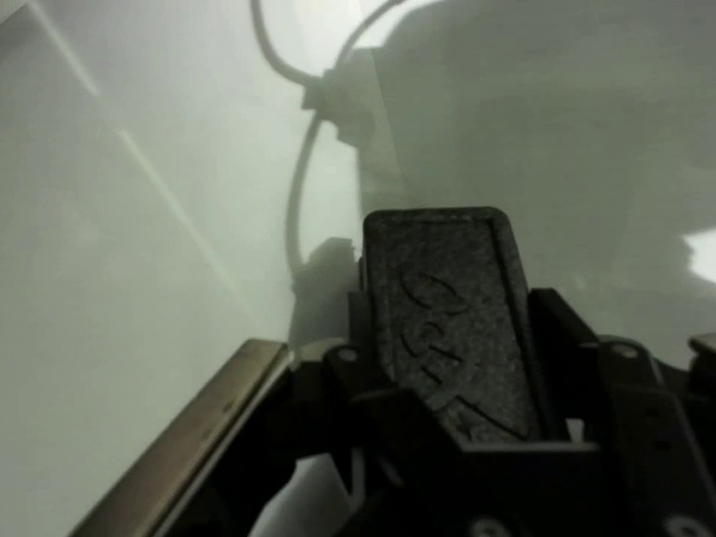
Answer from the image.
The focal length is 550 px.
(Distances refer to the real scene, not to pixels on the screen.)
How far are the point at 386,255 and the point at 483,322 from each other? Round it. 4 centimeters
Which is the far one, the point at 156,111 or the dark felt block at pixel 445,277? the point at 156,111
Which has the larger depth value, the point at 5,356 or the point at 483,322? the point at 5,356
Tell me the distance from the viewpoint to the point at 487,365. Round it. 14 centimeters
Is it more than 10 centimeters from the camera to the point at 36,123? yes
